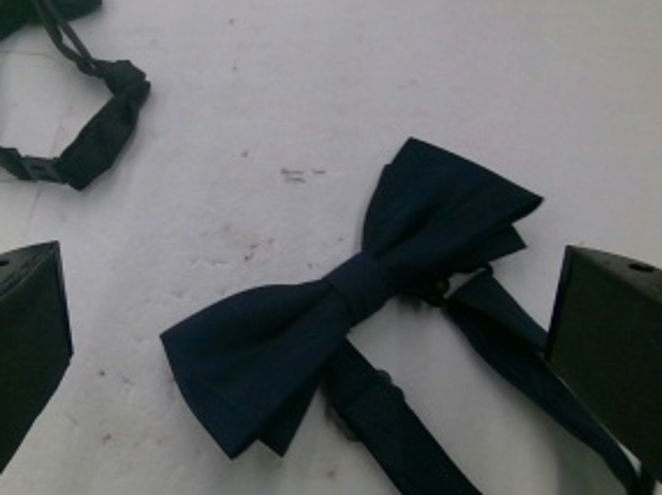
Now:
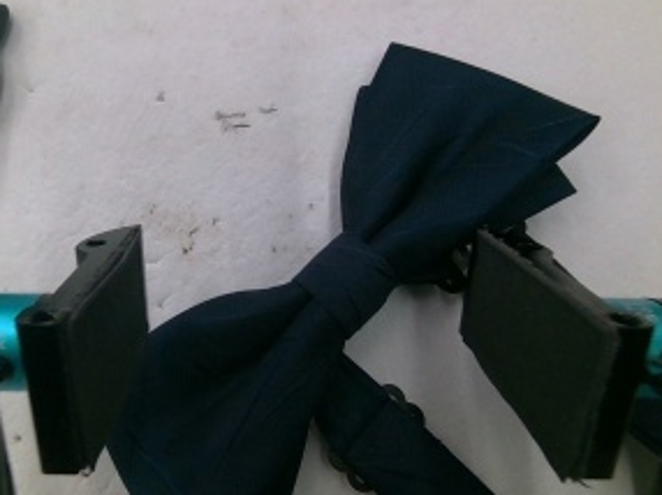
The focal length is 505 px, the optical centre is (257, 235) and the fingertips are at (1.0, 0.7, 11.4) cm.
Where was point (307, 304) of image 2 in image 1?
[328, 293]
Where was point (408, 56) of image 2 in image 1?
[420, 147]
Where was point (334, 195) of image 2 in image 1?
[357, 233]
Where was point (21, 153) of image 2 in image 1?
[141, 178]
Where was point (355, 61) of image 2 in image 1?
[383, 147]
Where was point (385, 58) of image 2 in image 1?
[404, 147]
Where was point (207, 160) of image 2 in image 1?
[271, 199]
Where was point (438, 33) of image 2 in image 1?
[445, 136]
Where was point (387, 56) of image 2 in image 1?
[405, 146]
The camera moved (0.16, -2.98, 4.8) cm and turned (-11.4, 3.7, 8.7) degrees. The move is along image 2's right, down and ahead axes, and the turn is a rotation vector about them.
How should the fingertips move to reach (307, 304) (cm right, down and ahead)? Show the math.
Match in image 1: (328, 293)
Lens distortion: small
With the camera's turn undone = (328, 293) rotated by (11.4, -3.7, -8.7) degrees = (295, 184)
Parallax in y = 184 - 304 = -120 px
Pixels from centre = 184 - 235 = -51 px
Depth = (focal length · move down - pixels from centre · move ahead) / parallax = (505 · (-2.98) - (-51) · 4.8) / (-120) = (-1504.9 - (-244.8)) / (-120) = -1260.1 / (-120) = 10.5 cm
Right of the camera = (x - centre x) · depth / focal length = (307 - 257) · 10.5 / 505 = 1.0 cm
Down from the camera = (y - centre y) · depth / focal length = (304 - 235) · 10.5 / 505 = 1.4 cm
From the fingertips = (right, down, depth) - fingertips = (1.0, 1.4, 10.5) - (1.0, 0.7, 11.4) = (0.0, 0.7, -0.9) cm
Between the fingers? yes
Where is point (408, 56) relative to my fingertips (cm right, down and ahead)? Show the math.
Match in image 1: (420, 147)
Lens distortion: small
With the camera's turn undone = (420, 147) rotated by (11.4, -3.7, -8.7) degrees = (370, 18)
Parallax in x = 370 - 408 = -38 px
Pixels from centre = 370 - 257 = 113 px
Depth = (focal length · move right - pixels from centre · move ahead) / parallax = (505 · 0.16 - 113 · 4.8) / (-38) = (80.8 - 542.4) / (-38) = -461.6 / (-38) = 12.1 cm
Right of the camera = (x - centre x) · depth / focal length = (408 - 257) · 12.1 / 505 = 3.6 cm
Down from the camera = (y - centre y) · depth / focal length = (56 - 235) · 12.1 / 505 = -4.3 cm
From the fingertips = (right, down, depth) - fingertips = (3.6, -4.3, 12.1) - (1.0, 0.7, 11.4) = (2.6, -5.0, 0.7) cm
Between the fingers? no
